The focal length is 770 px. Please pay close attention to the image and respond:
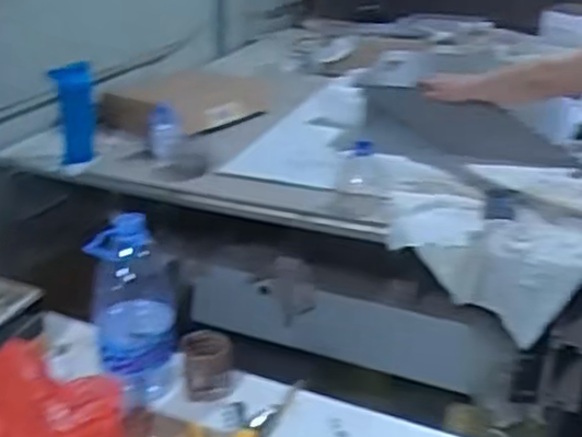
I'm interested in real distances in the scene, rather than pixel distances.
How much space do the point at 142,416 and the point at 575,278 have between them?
0.782 m

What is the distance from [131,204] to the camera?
205.6 centimetres

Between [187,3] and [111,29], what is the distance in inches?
16.43

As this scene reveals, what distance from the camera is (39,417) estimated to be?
2.641 feet

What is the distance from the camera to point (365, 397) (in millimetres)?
2272

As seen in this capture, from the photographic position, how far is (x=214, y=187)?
163.1 cm

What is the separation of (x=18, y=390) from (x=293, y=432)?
33.5 centimetres

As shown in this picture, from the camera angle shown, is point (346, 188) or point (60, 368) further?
point (346, 188)

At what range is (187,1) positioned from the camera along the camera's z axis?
2455mm

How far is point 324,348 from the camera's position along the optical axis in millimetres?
2139

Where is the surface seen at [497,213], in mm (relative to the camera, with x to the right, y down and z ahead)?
(377, -10, 1459)

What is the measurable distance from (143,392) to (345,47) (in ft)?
5.533

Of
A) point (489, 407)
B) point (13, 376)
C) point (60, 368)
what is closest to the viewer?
point (13, 376)

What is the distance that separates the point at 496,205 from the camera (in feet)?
4.779

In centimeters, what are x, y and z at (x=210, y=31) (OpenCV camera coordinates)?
(-27.4, -63.9, 262.0)

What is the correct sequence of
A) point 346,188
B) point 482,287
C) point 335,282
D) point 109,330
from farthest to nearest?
point 335,282, point 346,188, point 482,287, point 109,330

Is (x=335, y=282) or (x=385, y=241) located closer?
(x=385, y=241)

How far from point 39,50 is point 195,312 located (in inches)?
32.58

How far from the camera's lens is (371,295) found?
198.2 cm

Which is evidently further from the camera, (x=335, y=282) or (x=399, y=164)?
(x=335, y=282)

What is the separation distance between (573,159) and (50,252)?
1256 mm

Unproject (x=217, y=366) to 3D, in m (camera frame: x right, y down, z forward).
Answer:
(-0.096, 0.192, 1.004)

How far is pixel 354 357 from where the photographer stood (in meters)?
2.136
